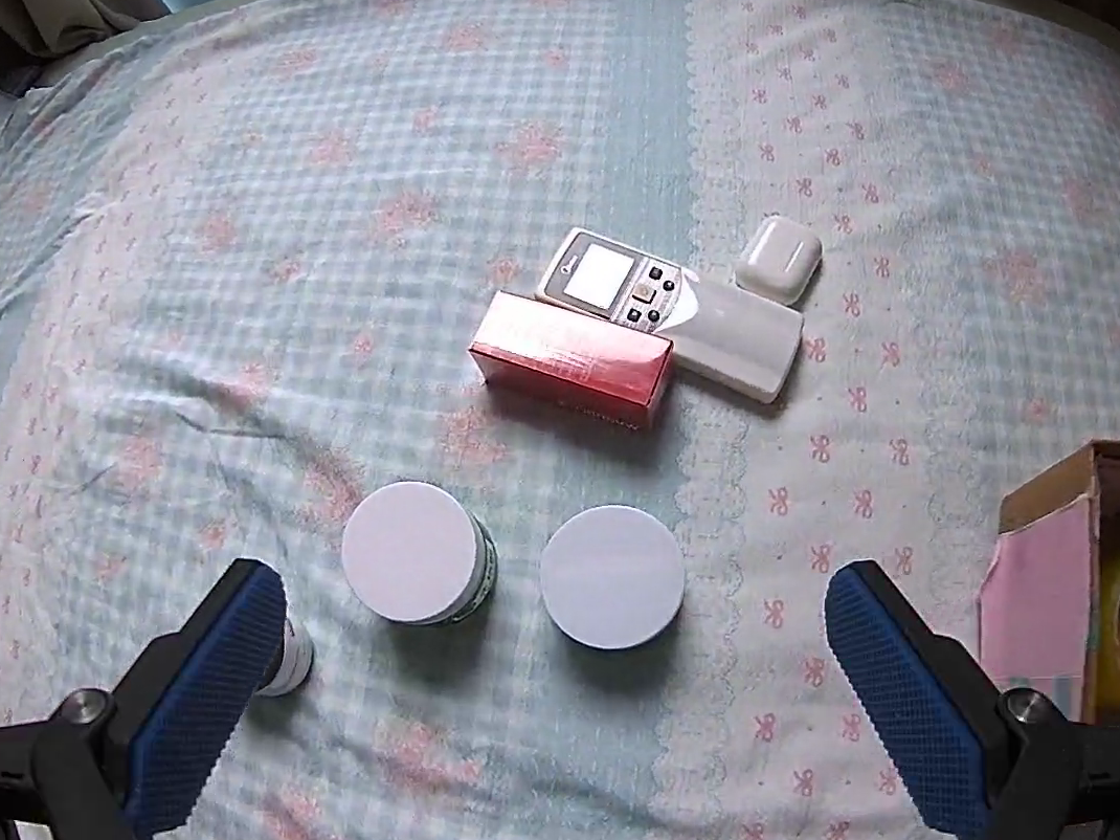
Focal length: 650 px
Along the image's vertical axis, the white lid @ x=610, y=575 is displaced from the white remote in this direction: down.
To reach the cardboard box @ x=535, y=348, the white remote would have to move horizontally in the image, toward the left.
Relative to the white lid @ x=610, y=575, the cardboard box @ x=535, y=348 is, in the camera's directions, 4 cm left, 11 cm up and 5 cm forward.
